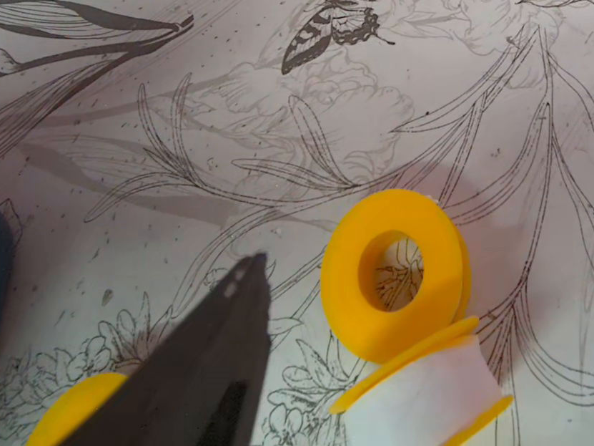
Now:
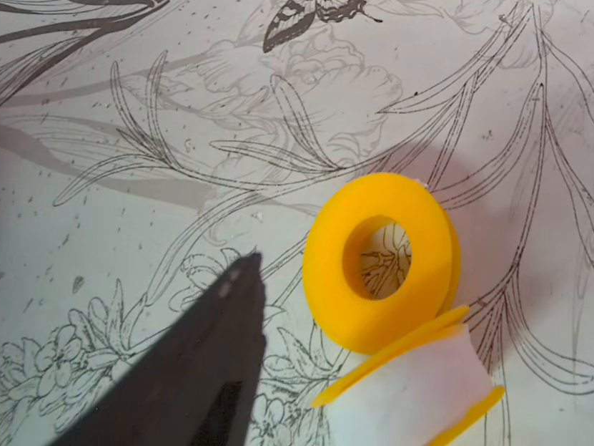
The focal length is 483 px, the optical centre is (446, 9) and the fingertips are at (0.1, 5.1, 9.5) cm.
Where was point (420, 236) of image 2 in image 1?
[431, 250]
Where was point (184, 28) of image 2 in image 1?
[207, 51]
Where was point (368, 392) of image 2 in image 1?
[382, 397]
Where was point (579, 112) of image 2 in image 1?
[584, 131]
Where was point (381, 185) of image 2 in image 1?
[394, 200]
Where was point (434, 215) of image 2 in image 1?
[445, 229]
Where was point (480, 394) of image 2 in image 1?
[490, 401]
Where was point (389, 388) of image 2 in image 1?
[403, 393]
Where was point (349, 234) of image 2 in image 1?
[364, 248]
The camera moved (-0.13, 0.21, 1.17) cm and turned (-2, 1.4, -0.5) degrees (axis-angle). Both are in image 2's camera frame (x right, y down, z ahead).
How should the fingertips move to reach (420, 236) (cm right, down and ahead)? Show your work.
Match in image 1: (431, 250)
Lens distortion: small
With the camera's turn undone = (431, 250) rotated by (2, -1.4, 0.5) degrees = (418, 229)
Parallax in y = 229 - 236 = -7 px, too small to triangulate
Depth ≈ 18.5 cm
Right of the camera ≈ -1.0 cm
Down from the camera ≈ 8.1 cm
Offset = (right, down, depth) - fingertips = (-1.0, 8.1, 18.5) - (0.1, 5.1, 9.5) = (-1.1, 3.0, 9.0) cm
If I closed now, would that point be between the fingertips? no
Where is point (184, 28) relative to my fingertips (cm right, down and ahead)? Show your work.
Match in image 1: (207, 51)
Lens distortion: small
With the camera's turn undone = (207, 51) rotated by (2, -1.4, 0.5) degrees = (192, 32)
Parallax in x = 192 - 184 = 8 px, too small to triangulate
Depth ≈ 28.0 cm
Right of the camera = (x - centre x) · depth / focal length = (184 - 446) · 28.0 / 483 = -15.2 cm
Down from the camera = (y - centre y) · depth / focal length = (28 - 9) · 28.0 / 483 = 1.1 cm
Offset = (right, down, depth) - fingertips = (-15.2, 1.1, 28.0) - (0.1, 5.1, 9.5) = (-15.3, -4.0, 18.5) cm
If I closed now, would that point be between the fingertips? no
